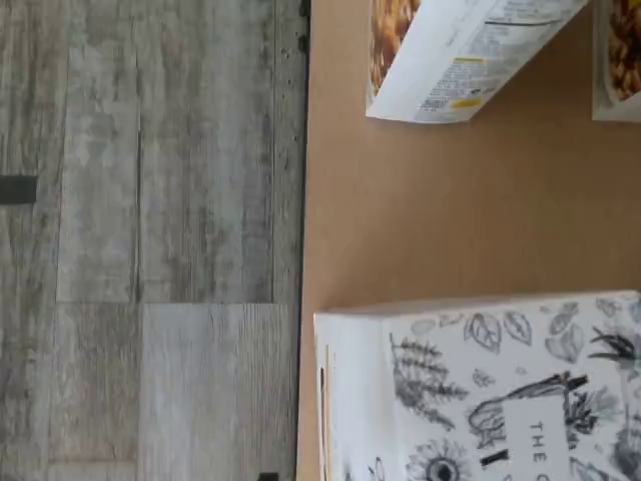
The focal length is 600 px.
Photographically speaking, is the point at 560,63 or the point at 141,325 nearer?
the point at 560,63

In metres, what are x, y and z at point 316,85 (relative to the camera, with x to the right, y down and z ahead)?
(-0.007, -0.091, 0.333)

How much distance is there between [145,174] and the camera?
0.39 meters

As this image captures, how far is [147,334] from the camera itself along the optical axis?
38.5cm

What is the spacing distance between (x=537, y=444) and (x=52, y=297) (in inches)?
13.00

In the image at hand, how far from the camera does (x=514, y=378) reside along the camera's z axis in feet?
0.45

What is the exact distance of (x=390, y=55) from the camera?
0.26m

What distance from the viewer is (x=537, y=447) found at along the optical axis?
0.445 feet

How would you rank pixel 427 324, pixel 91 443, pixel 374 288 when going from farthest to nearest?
1. pixel 91 443
2. pixel 374 288
3. pixel 427 324

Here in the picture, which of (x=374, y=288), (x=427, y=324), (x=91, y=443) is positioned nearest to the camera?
(x=427, y=324)

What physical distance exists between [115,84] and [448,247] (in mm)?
241

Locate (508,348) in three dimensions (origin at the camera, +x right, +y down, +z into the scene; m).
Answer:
(0.041, 0.022, 0.138)

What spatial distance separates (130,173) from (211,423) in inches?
6.62

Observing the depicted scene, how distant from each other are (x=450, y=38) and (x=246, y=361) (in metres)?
0.24

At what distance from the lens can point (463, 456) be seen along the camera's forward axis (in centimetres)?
13.4

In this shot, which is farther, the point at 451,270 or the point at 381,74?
the point at 451,270

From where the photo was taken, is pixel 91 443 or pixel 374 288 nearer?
pixel 374 288

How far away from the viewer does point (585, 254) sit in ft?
1.09

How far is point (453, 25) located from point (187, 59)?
237 millimetres

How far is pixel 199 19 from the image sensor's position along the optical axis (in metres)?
0.41

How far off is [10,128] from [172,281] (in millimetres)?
142

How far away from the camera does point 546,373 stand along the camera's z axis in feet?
0.45

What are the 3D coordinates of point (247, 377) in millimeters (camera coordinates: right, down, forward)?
(-52, 80, 388)
